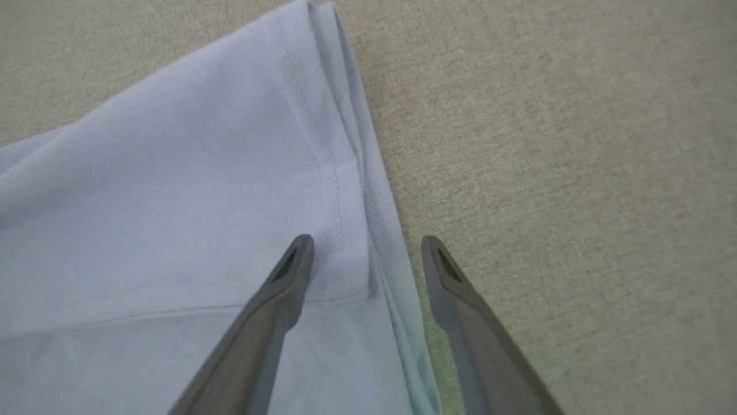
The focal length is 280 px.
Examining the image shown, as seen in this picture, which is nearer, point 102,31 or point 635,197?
point 635,197

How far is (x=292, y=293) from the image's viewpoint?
0.266 feet

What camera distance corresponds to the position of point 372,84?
0.411 feet

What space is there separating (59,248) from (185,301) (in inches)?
2.77

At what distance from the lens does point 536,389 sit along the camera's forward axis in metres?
0.054

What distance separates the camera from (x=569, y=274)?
109 mm

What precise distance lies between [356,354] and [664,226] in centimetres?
13.2

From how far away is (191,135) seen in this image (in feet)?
0.374

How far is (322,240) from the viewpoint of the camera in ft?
0.367

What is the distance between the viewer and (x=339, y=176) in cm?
11.3

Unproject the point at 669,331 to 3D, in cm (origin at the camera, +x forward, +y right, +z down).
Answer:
(10.6, 12.0, 5.0)

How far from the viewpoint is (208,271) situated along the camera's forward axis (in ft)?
0.386

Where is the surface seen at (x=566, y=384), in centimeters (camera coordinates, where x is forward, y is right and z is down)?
(10.8, 7.9, 7.1)

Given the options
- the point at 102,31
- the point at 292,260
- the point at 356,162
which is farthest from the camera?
the point at 102,31

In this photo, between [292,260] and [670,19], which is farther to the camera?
[670,19]

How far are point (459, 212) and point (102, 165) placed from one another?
5.90 inches

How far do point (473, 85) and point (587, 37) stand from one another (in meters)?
0.056

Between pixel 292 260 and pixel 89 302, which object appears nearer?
pixel 292 260

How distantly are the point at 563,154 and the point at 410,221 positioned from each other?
6.7 centimetres

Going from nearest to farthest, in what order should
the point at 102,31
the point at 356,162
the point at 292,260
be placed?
the point at 292,260, the point at 356,162, the point at 102,31

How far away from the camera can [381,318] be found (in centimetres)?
10.9

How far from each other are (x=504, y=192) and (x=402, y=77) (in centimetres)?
6.5

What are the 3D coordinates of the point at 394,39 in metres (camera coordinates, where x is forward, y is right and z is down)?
(0.128, 0.013, -0.075)
